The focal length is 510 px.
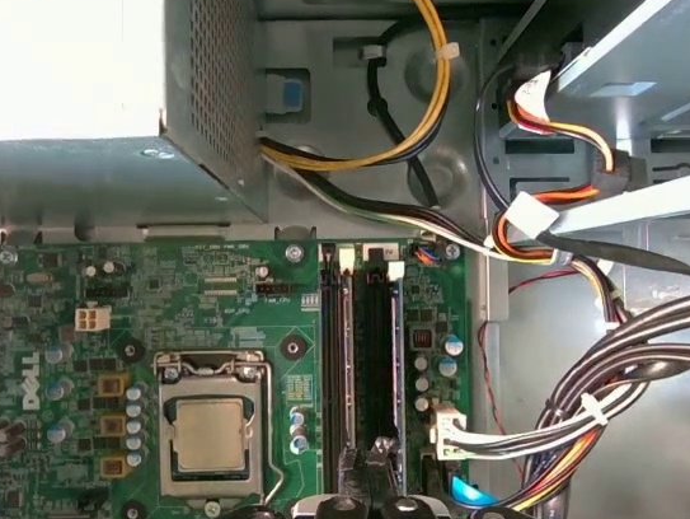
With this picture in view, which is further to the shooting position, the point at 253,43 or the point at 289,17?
the point at 289,17

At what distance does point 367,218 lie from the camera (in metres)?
0.232

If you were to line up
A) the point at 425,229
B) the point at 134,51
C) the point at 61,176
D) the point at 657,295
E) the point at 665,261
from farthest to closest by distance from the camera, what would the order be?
1. the point at 657,295
2. the point at 425,229
3. the point at 665,261
4. the point at 61,176
5. the point at 134,51

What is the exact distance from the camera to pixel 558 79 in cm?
17.9

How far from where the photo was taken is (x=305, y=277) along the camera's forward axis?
0.765 ft

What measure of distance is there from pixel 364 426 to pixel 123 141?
16.6 centimetres

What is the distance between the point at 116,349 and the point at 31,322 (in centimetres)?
4.2

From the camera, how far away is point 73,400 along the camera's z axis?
0.227 meters

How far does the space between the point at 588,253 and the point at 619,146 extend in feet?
0.344

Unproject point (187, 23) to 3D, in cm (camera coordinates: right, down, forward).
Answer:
(-3.4, -5.1, 11.0)

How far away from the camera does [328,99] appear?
9.75 inches

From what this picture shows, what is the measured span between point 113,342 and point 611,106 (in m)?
0.234

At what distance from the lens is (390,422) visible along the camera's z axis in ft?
0.706

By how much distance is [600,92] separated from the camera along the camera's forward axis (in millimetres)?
183

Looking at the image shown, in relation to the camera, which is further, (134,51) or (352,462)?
(352,462)

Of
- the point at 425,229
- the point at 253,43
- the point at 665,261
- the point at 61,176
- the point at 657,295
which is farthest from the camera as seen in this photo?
the point at 657,295

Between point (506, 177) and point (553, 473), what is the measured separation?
13.2 centimetres

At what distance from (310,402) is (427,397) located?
53 millimetres

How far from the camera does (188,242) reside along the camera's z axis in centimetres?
23.3

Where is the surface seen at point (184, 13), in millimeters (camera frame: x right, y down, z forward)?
(-34, -53, 108)

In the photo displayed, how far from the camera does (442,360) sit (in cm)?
22.6

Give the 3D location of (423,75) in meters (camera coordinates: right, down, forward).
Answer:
(0.039, -0.090, 0.249)
